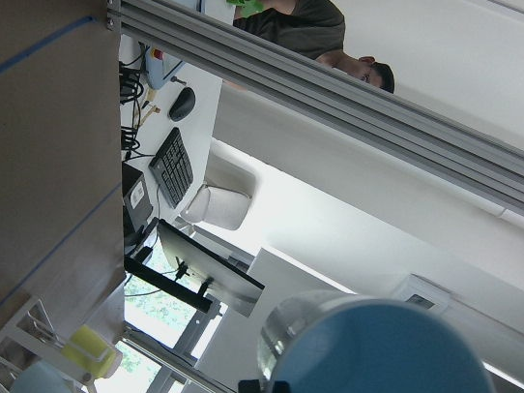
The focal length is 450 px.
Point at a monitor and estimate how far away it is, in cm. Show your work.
Location: (213, 273)
Endpoints: (161, 243), (255, 303)
Size in the image = √((255 - 161)² + (303 - 243)²) = 112 px
Real size ≈ 30.8 cm
Depth = focal length × real size / size in the image = 450 × 30.8 / 112 = 123.8 cm
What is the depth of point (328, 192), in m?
2.434
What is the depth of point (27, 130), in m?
0.563
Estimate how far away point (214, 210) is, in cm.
278.5
